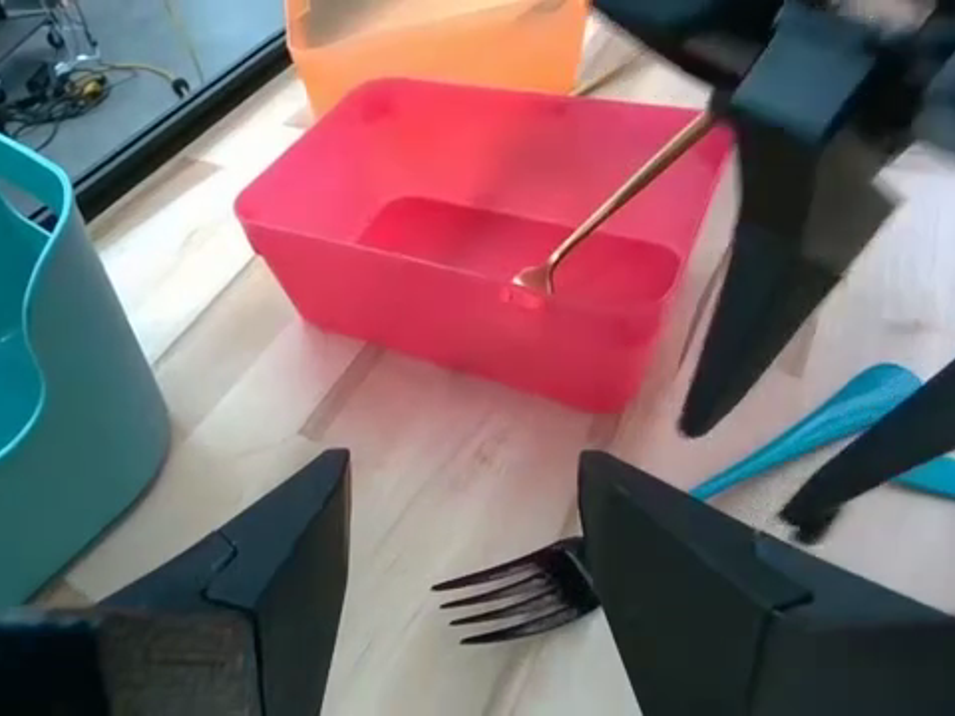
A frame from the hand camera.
Query: fingertips to the dark fork at (520, 585), full move in tool frame pls
A: left 28 mm, up 91 mm and forward 85 mm
B: right 28 mm, down 91 mm and forward 85 mm
C: left 28 mm, down 91 mm and forward 85 mm
D: right 28 mm, up 91 mm and forward 85 mm
Result: B
